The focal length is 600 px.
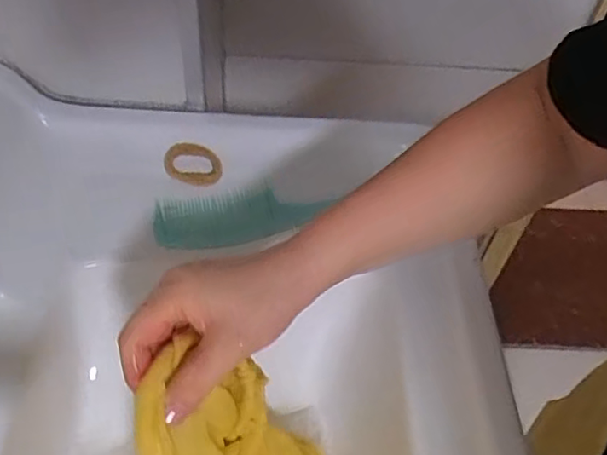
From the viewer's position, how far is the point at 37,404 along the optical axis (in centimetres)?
47.8

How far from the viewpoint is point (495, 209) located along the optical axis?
396 millimetres

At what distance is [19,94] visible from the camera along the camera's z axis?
0.549 m

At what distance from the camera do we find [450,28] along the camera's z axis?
2.831ft

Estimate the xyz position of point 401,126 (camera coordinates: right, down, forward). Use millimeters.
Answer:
(95, -99, 589)

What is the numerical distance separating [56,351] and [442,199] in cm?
33.5

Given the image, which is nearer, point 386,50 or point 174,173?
point 174,173

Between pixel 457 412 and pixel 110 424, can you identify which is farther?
pixel 110 424

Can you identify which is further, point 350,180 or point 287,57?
point 287,57

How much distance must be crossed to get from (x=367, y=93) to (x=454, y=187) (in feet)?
1.787

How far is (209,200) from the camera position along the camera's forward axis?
1.859ft

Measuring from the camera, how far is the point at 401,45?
85.5 cm

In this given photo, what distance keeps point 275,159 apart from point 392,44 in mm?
363

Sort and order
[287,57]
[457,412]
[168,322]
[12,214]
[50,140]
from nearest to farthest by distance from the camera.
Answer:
1. [168,322]
2. [457,412]
3. [12,214]
4. [50,140]
5. [287,57]

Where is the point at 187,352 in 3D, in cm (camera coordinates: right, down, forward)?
(-7.0, 7.6, 36.0)

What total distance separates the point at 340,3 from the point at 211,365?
567 millimetres

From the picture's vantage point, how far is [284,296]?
0.360 meters

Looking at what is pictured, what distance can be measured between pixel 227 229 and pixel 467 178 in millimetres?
242

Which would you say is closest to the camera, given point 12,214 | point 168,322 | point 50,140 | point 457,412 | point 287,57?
point 168,322

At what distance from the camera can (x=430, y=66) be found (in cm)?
88.9

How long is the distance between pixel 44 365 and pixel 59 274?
0.075 metres

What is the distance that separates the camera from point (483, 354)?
458mm

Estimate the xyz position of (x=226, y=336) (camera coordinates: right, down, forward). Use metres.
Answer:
(-0.045, 0.064, 0.351)
